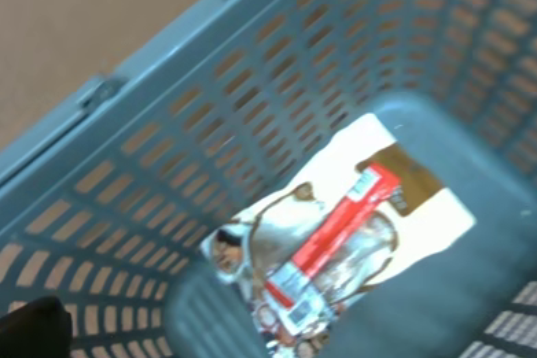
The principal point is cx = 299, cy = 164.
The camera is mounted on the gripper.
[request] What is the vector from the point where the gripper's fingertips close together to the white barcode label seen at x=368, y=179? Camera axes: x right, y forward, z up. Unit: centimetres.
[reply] (6.8, 33.1, 2.0)
